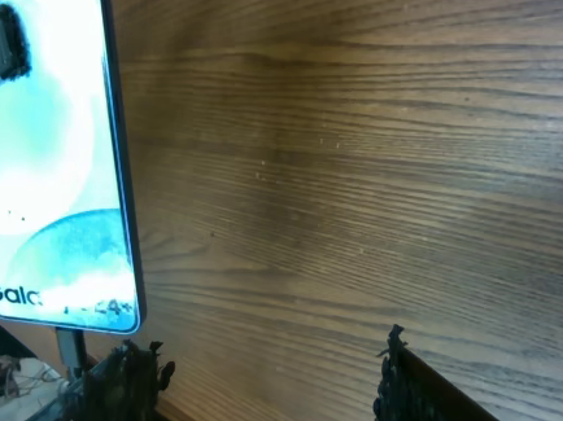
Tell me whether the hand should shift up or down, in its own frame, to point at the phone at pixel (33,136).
up
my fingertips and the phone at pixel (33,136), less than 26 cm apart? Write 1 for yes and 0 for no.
1
